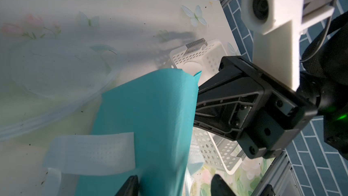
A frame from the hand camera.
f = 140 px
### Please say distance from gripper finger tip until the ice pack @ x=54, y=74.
289 millimeters

